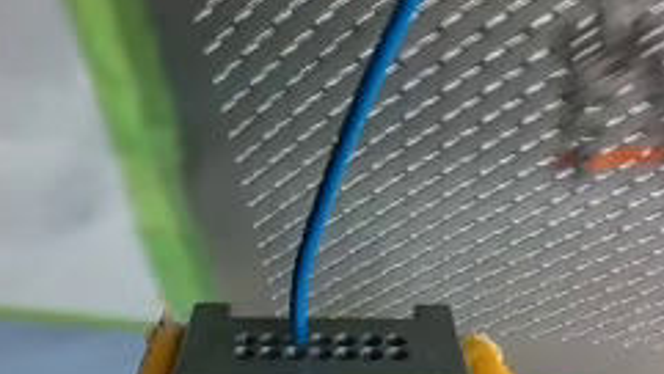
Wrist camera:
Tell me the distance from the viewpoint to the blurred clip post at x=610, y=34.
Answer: ~15.1 inches
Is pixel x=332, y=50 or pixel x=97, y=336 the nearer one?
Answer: pixel x=332, y=50
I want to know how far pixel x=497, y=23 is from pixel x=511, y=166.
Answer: ~3.7 inches
